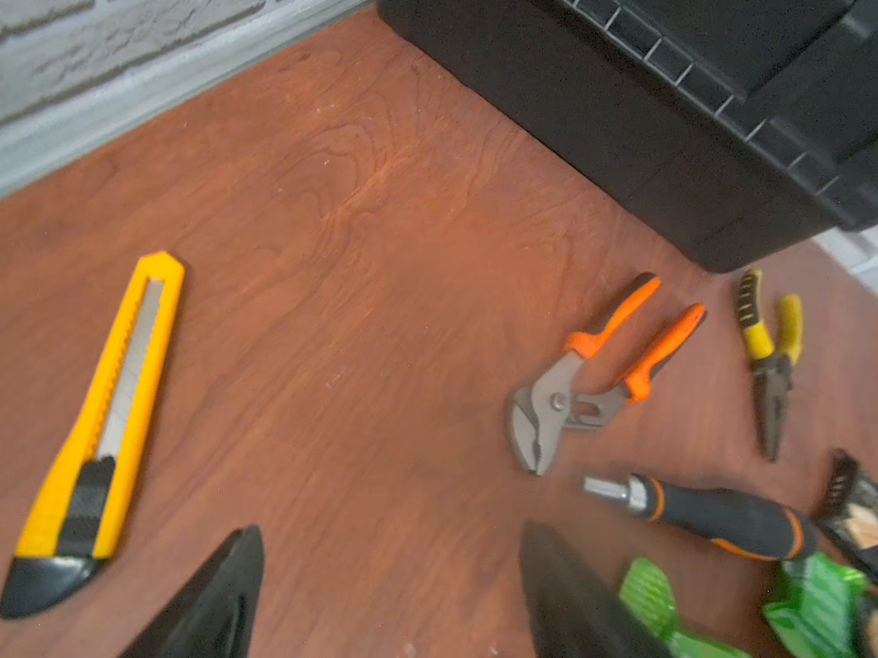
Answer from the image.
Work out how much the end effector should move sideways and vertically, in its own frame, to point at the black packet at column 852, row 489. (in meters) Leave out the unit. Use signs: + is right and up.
(0.34, -0.15)
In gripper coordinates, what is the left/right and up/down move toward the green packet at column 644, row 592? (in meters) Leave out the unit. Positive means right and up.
(0.14, -0.15)
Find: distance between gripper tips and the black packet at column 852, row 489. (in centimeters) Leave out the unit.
40
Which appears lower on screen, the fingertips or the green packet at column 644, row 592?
the green packet at column 644, row 592
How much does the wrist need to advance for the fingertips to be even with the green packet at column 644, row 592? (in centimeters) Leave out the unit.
7
